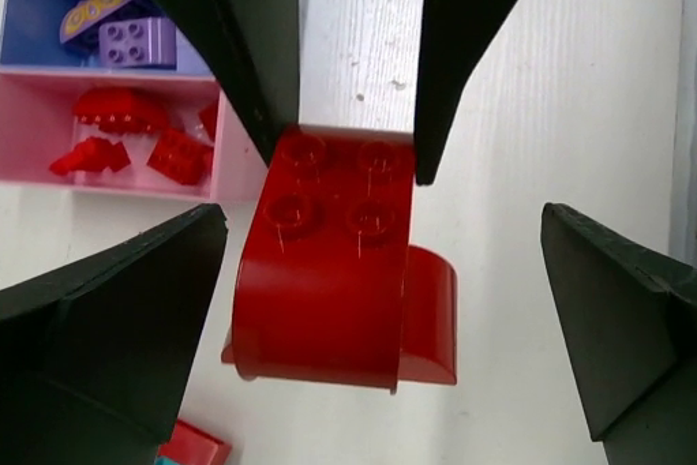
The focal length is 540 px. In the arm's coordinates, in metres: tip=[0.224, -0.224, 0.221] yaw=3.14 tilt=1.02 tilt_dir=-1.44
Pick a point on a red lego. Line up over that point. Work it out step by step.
Red lego: pixel (336, 306)
Going straight down, the gripper lands at: (378, 215)
Error right in the picture ≈ 0.004 m
Error up in the picture ≈ -0.018 m
Picture right, in the arm's axes = (cos(yaw), sin(yaw)) = (cos(3.14), sin(3.14)) = (-1.000, 0.002)
Picture up, in the arm's axes = (-sin(yaw), cos(yaw)) = (-0.002, -1.000)
Move = error right · picture right + error up · picture up = 0.004 · (-1.000, 0.002) + (-0.018) · (-0.002, -1.000) = (-0.004, 0.018) m
Goal = tip + move = (0.224, -0.224) + (-0.004, 0.018) = (0.220, -0.206) m
Distance to move = √((-0.004)² + 0.018²) = 0.018 m
Already lined up (within 0.02 m)? 0.018 < 0.02, so yes
